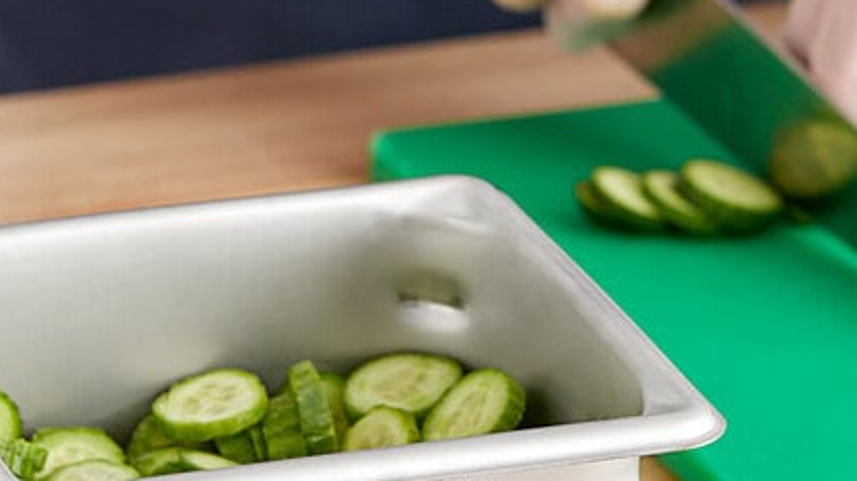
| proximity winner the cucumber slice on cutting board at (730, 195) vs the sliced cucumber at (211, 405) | the sliced cucumber |
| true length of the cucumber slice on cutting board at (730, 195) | 33 mm |
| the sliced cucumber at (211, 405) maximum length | 28 mm |
